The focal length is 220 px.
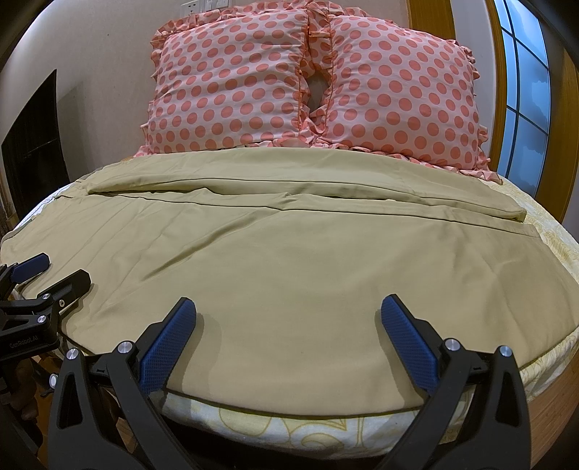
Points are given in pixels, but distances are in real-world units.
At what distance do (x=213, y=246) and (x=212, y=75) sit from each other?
1.539 ft

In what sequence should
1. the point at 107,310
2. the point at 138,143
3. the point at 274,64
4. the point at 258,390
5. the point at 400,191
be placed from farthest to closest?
the point at 138,143 > the point at 274,64 > the point at 400,191 > the point at 107,310 > the point at 258,390

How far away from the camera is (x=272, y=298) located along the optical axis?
4.80 inches

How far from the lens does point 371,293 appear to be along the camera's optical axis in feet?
0.40

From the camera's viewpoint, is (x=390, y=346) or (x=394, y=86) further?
(x=394, y=86)

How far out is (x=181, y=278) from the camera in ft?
0.43

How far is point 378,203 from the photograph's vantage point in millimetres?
213

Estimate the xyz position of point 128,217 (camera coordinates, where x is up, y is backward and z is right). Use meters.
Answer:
(0.021, -0.204, -0.180)

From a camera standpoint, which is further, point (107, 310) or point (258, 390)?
point (107, 310)

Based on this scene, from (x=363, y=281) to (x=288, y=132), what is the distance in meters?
0.40

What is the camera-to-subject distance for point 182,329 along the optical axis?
8.8 centimetres

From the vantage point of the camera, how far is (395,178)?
29.0 cm

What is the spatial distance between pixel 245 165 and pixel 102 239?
236mm

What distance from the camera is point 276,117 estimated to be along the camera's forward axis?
0.43 metres

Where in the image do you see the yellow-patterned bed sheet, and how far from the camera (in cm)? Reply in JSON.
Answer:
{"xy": [326, 423], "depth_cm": 6.4}

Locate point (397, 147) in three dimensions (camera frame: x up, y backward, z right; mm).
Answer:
(181, -393, 224)

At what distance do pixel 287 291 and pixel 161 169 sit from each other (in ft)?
1.10

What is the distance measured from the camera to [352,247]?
0.522 ft
